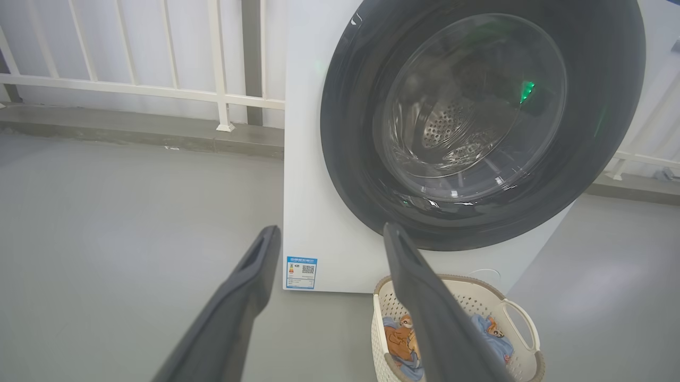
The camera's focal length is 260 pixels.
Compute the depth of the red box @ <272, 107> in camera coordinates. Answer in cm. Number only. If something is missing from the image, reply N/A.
N/A

